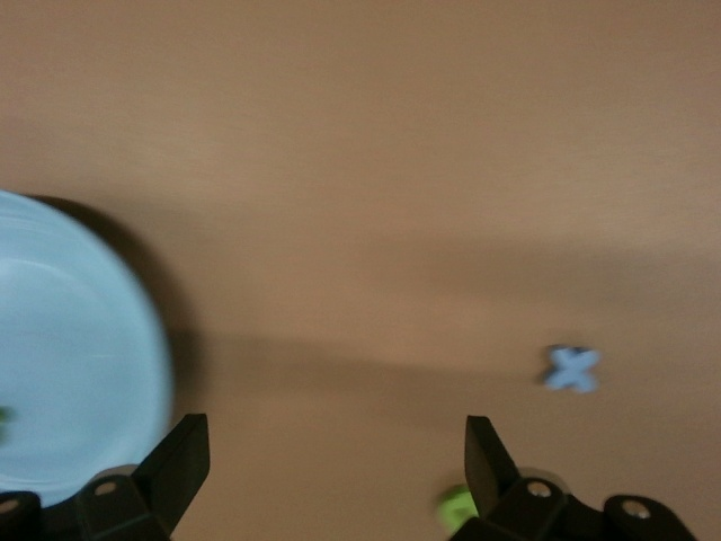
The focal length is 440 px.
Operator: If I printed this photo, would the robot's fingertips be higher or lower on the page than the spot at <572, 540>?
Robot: higher
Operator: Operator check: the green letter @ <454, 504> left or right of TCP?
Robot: right
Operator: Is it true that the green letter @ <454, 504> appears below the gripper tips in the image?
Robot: yes
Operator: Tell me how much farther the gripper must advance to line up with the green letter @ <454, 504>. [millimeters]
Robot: 84
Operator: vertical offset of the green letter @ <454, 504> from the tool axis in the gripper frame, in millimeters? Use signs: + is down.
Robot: 80
